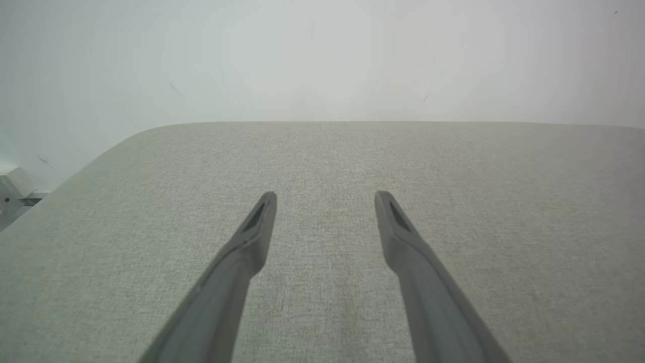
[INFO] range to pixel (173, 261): 194 millimetres
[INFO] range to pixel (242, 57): 533 millimetres
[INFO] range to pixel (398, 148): 331 millimetres
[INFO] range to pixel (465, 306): 60 millimetres
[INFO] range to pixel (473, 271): 187 millimetres
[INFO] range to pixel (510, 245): 204 millimetres
